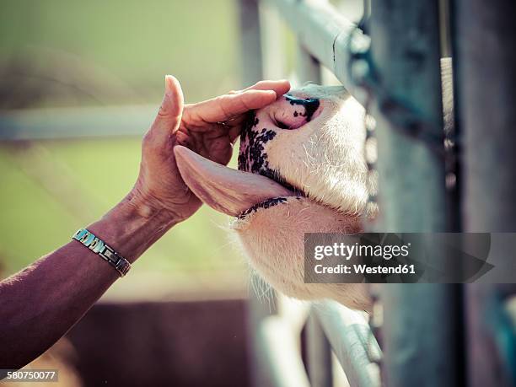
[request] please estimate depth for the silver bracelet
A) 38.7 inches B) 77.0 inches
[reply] A
